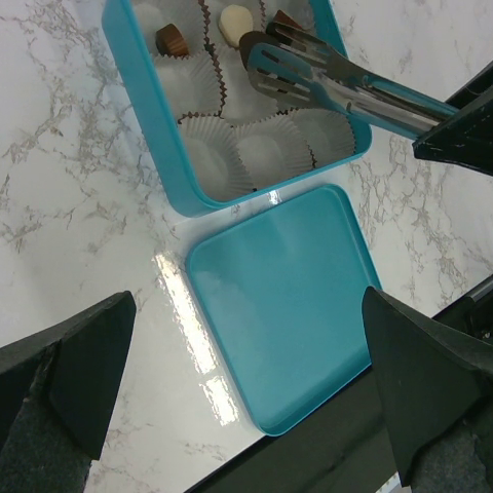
I need to line up with the white candy at pixel (236,21). How far sideways? Just about 0.9 cm left.
Does the marble at pixel (44,215) lie left or right of the jaws? Left, that's it.
What is the current distance between the fingertips and the brown chocolate at pixel (169,41)? About 24.7 cm straight-line.
please estimate depth for the marble at pixel (44,215) 28.5 cm or so.
What's the depth of the white candy at pixel (236,21) in this frame? About 34.7 cm.
